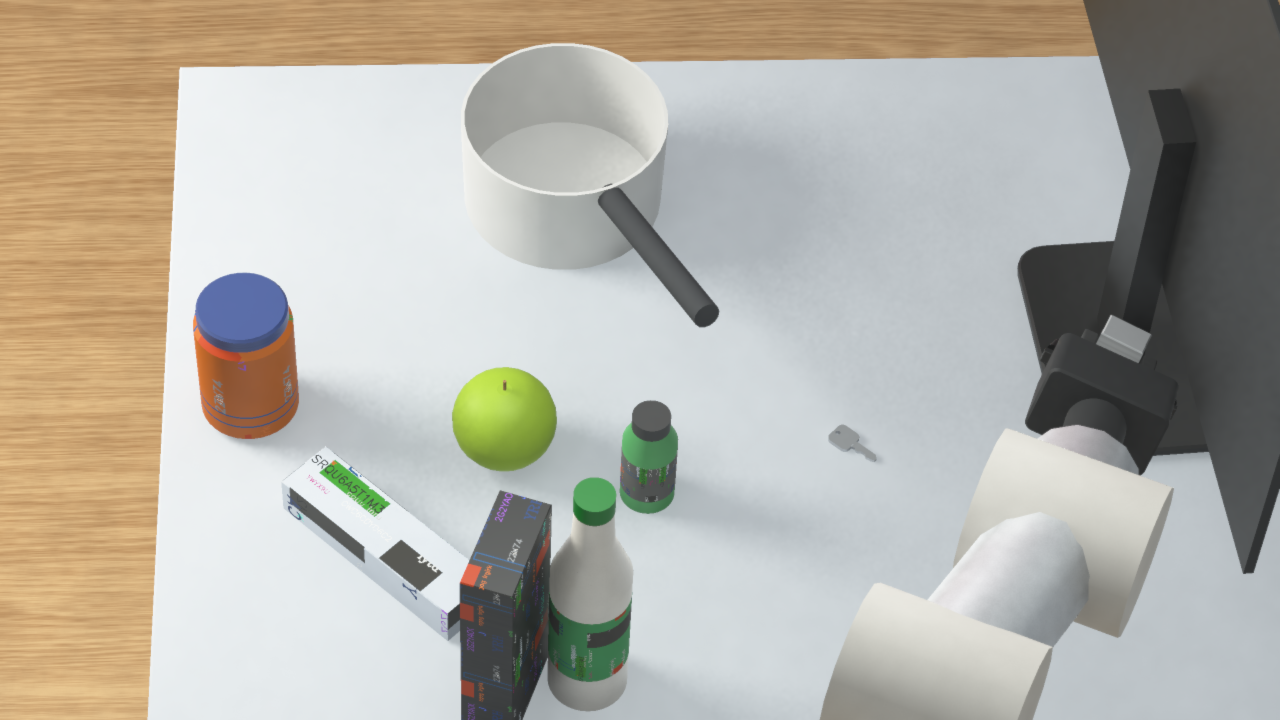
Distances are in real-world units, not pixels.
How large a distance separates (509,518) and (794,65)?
704 millimetres

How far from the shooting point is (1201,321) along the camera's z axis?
2502mm

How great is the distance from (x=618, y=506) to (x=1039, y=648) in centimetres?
70.0

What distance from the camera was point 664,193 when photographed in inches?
110.24

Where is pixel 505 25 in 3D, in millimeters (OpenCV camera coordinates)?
(-160, -397, 3951)

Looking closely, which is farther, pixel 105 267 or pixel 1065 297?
pixel 105 267

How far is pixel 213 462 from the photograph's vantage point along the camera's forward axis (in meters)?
2.607

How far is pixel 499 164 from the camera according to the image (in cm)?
280.9

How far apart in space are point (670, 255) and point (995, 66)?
44.8 centimetres

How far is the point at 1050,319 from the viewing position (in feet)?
8.909

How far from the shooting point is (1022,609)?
1.985 m

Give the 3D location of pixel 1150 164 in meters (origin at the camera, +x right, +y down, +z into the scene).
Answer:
(0.386, -0.148, 2.516)

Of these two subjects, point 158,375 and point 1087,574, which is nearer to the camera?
point 1087,574

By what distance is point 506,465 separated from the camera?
101.44 inches

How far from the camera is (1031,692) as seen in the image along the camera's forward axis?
1.936 meters

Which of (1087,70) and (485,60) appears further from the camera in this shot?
(485,60)

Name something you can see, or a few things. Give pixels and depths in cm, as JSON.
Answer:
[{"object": "monitor", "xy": [1190, 234], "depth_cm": 251.6}, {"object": "bottle", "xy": [590, 605], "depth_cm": 236.7}]

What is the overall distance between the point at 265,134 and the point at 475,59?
3.632 feet
